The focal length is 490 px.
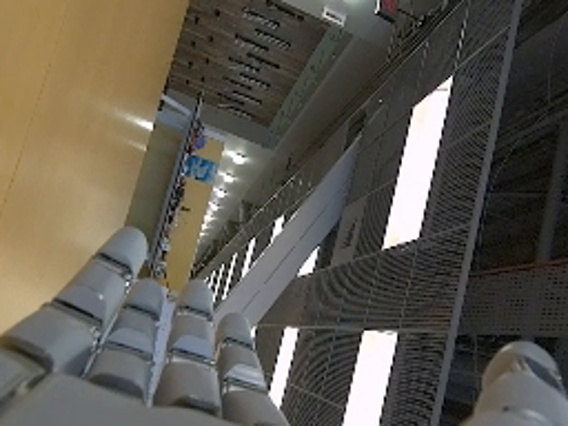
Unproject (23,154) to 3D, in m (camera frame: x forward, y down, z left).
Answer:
(0.418, -0.042, 0.216)

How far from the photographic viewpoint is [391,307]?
3269 millimetres

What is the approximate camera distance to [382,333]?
3.251 meters

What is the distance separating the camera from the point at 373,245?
12.479ft

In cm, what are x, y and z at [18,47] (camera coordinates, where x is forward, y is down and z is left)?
(36.0, -10.3, 18.3)

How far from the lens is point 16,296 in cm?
49.4

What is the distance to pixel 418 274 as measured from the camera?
311.3 centimetres

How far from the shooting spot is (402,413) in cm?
280.6

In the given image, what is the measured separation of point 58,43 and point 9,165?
11.1 centimetres

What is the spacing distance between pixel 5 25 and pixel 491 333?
264.5cm

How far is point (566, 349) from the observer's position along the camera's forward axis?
2129mm

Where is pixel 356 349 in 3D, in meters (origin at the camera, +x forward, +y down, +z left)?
(3.520, 0.937, -0.531)

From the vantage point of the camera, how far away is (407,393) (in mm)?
2831

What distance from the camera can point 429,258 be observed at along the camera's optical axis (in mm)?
3068
